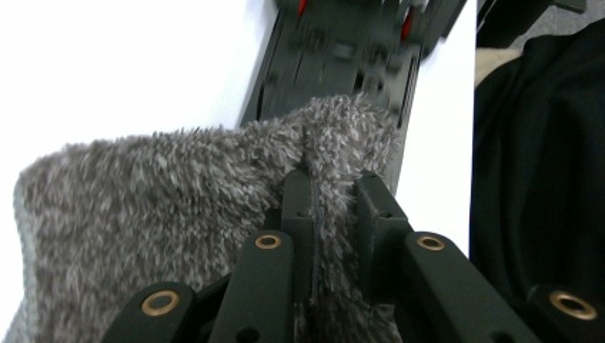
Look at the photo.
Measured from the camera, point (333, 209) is 3.5 in away.
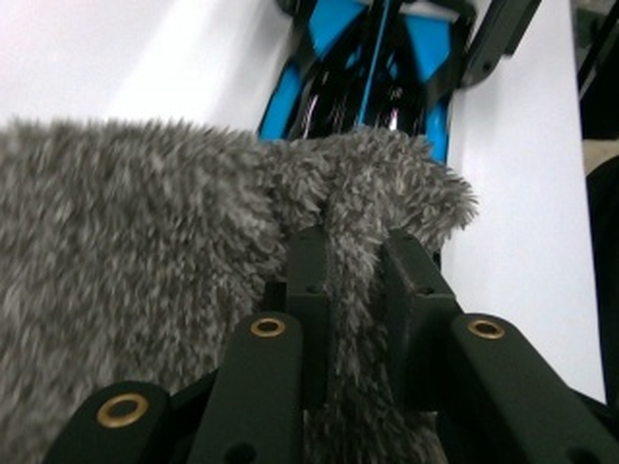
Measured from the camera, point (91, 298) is 3.8 in away.
